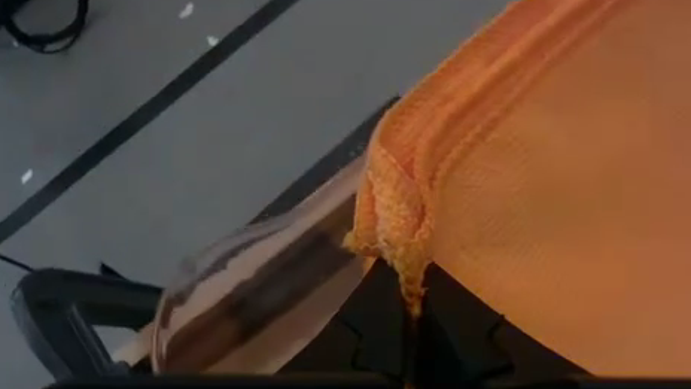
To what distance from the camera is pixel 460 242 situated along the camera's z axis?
0.384 ft

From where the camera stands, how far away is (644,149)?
0.447 ft

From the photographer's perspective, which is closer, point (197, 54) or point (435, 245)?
point (435, 245)

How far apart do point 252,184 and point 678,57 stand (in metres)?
1.28

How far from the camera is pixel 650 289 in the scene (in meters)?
0.14

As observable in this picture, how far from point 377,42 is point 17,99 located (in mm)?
1345

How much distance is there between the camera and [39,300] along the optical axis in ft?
0.79

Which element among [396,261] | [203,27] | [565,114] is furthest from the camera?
[203,27]

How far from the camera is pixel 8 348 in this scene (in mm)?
1436

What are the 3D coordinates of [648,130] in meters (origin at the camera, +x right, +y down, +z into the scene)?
(0.089, -0.019, 0.137)

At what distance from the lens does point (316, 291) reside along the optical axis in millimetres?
231

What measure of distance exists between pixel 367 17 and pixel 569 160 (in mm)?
1380

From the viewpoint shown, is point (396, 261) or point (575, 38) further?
point (575, 38)

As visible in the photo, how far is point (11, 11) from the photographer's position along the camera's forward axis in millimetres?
1901

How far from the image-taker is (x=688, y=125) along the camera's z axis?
13.8cm

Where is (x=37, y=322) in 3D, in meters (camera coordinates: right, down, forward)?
(-0.141, 0.059, 0.226)

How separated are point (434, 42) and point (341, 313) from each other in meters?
1.33

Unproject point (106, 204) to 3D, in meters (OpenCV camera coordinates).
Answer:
(-0.732, 0.033, 1.508)

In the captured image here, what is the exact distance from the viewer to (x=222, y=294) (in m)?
0.24

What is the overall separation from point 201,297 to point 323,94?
1187mm

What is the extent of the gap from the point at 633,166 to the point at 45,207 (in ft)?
5.86

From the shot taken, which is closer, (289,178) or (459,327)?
(459,327)

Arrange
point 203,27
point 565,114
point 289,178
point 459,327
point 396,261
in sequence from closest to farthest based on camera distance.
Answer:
1. point 459,327
2. point 396,261
3. point 565,114
4. point 289,178
5. point 203,27
